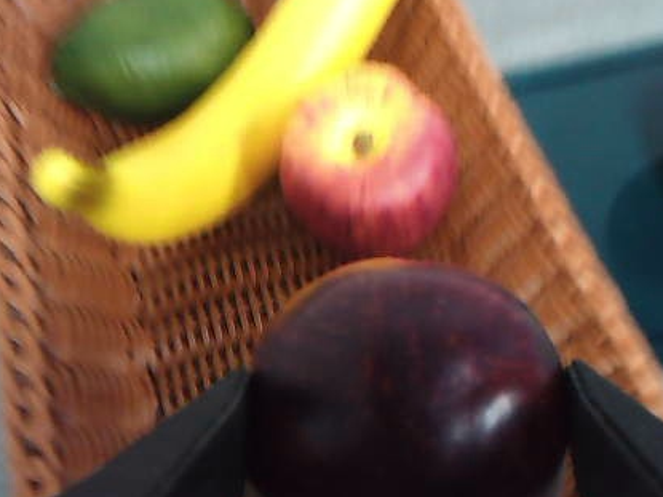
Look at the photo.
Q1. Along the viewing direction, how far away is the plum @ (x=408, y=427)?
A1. About 10.0 centimetres.

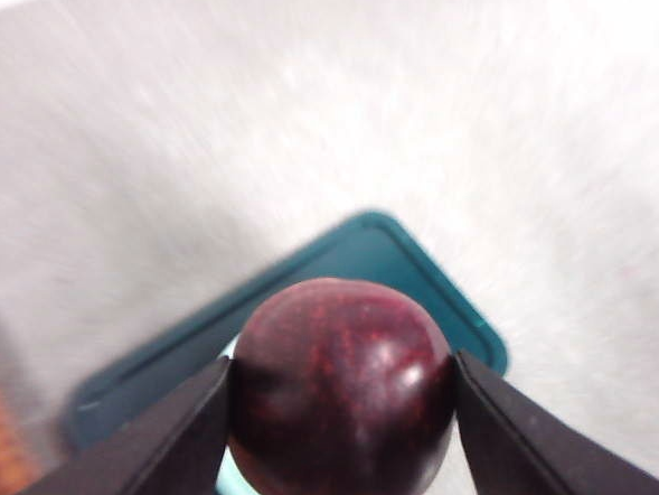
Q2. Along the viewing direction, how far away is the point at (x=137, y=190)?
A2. About 39.7 centimetres.

